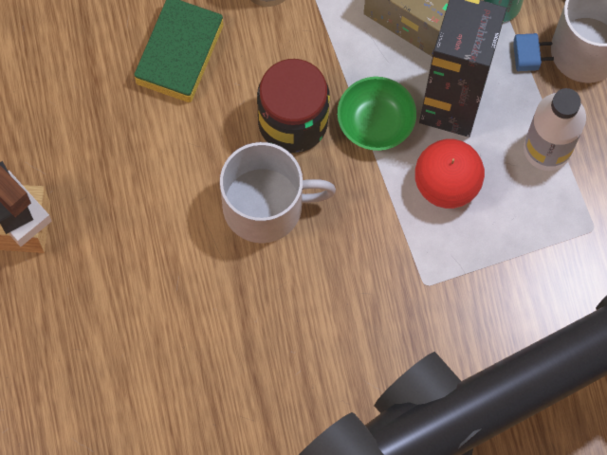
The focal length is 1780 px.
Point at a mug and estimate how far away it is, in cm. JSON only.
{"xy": [266, 191], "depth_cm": 200.8}
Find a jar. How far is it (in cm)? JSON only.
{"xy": [293, 105], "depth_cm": 193.7}
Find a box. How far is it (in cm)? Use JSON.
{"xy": [461, 64], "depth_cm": 185.1}
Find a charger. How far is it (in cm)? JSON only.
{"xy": [528, 52], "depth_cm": 204.0}
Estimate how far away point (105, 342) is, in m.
1.957
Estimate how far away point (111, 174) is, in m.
2.016
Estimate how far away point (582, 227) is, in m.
2.002
